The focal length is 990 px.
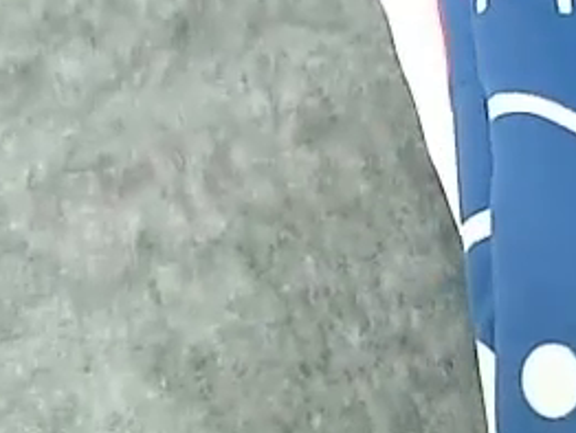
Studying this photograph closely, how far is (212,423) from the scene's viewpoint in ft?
0.777

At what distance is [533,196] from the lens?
175mm

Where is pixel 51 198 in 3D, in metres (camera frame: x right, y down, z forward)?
(-0.060, -0.004, 0.263)

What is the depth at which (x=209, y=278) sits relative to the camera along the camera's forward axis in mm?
250

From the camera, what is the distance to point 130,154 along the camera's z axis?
0.263 metres

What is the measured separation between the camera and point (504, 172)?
0.178 metres

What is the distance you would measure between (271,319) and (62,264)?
5.6cm

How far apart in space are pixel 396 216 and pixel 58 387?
9.4 centimetres

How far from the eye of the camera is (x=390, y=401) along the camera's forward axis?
232mm

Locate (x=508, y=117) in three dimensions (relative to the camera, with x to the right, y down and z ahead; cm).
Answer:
(4.0, -1.8, 18.1)

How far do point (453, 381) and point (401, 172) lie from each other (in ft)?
0.180

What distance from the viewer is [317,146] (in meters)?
0.256

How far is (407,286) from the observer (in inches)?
9.47

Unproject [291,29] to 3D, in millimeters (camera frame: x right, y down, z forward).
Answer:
(1, -49, 268)

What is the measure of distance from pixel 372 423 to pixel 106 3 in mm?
134

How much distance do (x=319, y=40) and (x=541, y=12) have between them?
88 millimetres

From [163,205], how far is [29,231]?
0.035 m

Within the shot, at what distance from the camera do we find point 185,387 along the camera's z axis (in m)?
0.241
